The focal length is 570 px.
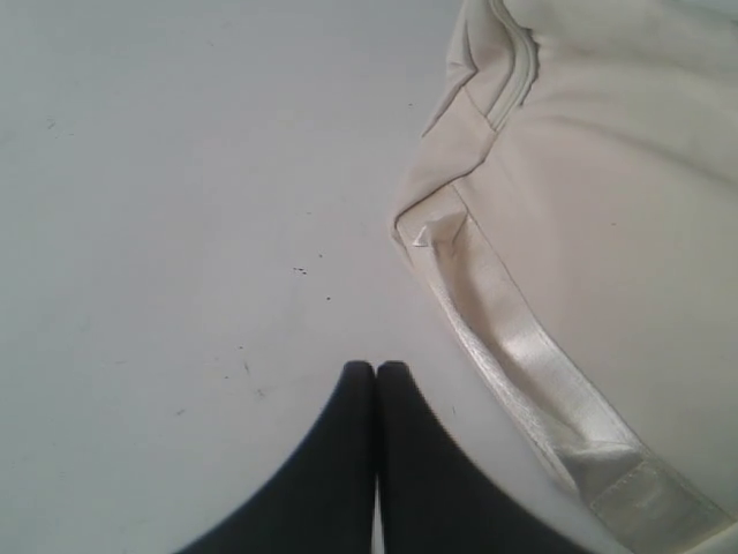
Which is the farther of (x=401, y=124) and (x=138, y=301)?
(x=401, y=124)

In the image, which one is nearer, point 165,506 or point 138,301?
point 165,506

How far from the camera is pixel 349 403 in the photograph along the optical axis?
96 millimetres

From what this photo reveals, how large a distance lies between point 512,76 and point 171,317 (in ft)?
0.723

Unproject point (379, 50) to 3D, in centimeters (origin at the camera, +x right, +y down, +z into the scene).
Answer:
(1.2, -18.7, 52.9)

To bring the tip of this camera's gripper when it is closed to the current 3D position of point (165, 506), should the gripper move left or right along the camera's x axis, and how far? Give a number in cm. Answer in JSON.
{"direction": "left", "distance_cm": 8.3}

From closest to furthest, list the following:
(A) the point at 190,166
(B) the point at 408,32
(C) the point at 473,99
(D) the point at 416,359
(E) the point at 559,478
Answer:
(E) the point at 559,478 < (D) the point at 416,359 < (C) the point at 473,99 < (A) the point at 190,166 < (B) the point at 408,32

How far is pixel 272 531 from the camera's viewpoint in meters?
0.063

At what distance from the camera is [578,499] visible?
8.77 inches

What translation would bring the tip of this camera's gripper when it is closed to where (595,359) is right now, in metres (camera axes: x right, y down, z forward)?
(0.087, 0.010, 0.102)

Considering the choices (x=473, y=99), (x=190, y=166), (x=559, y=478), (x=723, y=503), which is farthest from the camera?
(x=190, y=166)

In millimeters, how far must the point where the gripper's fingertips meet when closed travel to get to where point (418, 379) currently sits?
155

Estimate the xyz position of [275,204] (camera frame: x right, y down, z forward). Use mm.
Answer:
(-60, -30, 366)

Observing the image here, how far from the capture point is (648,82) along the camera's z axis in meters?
0.213

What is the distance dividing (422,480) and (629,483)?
0.553 ft

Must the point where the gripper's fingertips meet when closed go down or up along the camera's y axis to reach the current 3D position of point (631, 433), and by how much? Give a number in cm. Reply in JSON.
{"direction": "down", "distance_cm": 3.4}

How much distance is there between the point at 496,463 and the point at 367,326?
0.298 feet

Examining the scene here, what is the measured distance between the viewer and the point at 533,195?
0.273 m

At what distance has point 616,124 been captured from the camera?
23.5 centimetres

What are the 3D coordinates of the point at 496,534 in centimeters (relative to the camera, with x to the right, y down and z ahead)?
(1.4, 3.1, 6.2)

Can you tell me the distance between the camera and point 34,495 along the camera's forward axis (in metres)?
0.235

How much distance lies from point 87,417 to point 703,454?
0.817 ft

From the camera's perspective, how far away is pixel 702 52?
6.40 inches

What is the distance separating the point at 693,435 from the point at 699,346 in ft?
0.098

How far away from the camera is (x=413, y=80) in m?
0.487

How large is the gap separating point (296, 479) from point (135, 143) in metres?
0.396
